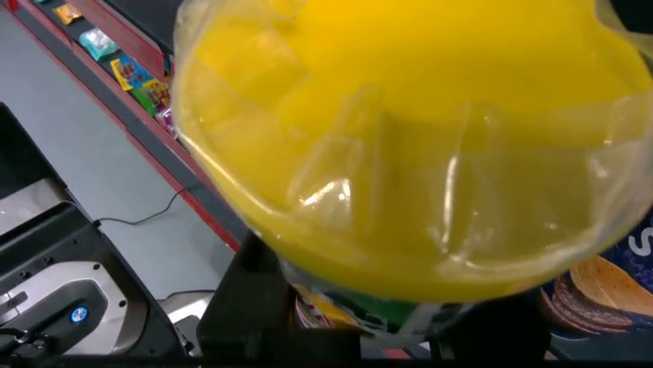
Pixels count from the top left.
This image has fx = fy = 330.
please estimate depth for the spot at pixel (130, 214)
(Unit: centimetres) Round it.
128
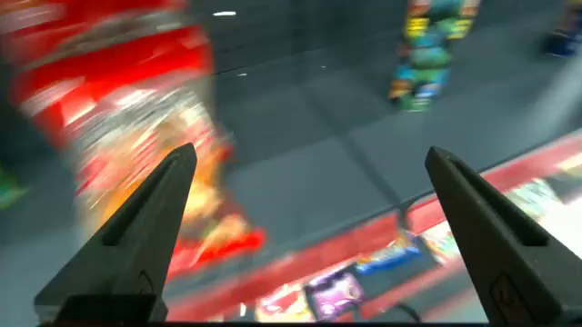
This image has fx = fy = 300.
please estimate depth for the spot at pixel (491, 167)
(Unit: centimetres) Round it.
37
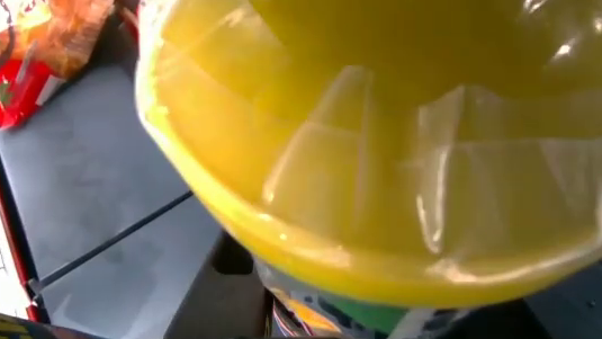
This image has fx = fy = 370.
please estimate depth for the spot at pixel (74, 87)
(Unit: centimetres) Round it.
36
